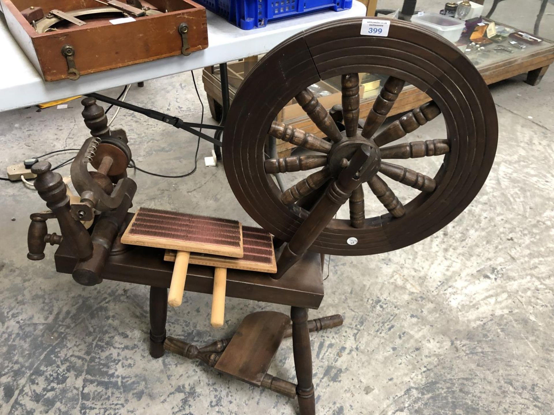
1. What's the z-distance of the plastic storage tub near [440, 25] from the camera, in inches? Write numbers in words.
ninety-one inches
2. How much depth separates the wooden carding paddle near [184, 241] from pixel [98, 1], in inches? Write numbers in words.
eight inches
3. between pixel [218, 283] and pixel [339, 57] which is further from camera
pixel [218, 283]
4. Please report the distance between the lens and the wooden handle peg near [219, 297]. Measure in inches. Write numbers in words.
forty-one inches
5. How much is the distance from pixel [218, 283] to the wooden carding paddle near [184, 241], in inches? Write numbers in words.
four inches
